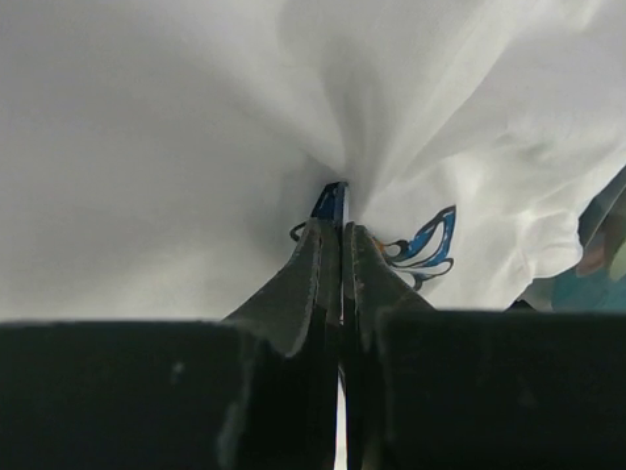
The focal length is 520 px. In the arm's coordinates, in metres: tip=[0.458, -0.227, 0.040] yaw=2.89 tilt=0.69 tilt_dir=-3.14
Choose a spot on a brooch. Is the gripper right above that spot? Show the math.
Brooch: pixel (330, 199)
Going straight down, the gripper lands at: (302, 193)
Error right in the picture ≈ 0.009 m
Error up in the picture ≈ -0.005 m
Picture right, in the arm's axes = (cos(yaw), sin(yaw)) = (cos(2.89), sin(2.89)) = (-0.969, 0.249)
Picture up, in the arm's axes = (-sin(yaw), cos(yaw)) = (-0.249, -0.969)
Move = error right * picture right + error up * picture up = 0.009 * (-0.969, 0.249) + (-0.005) * (-0.249, -0.969) = (-0.007, 0.007) m
New position = tip + move = (0.458, -0.227) + (-0.007, 0.007) = (0.451, -0.220) m
Distance to move = sqrt((-0.007)^2 + 0.007^2) = 0.010 m
Lined up (within 0.02 m)? 0.010 < 0.02, so yes
